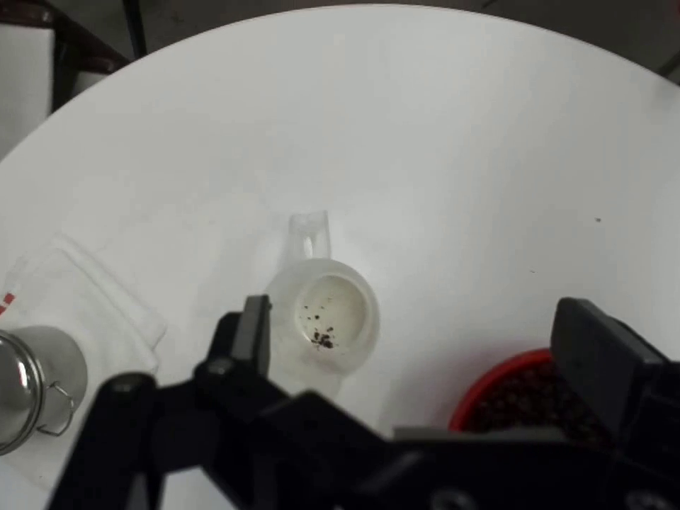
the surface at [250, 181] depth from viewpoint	44.2 cm.
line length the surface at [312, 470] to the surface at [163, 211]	40.2 cm.
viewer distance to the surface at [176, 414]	10.6 cm.
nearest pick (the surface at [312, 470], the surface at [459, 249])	The surface at [312, 470].
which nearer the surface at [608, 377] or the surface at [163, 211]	The surface at [608, 377].
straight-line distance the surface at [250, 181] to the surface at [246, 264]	7.1 cm.
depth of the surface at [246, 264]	43.7 cm.
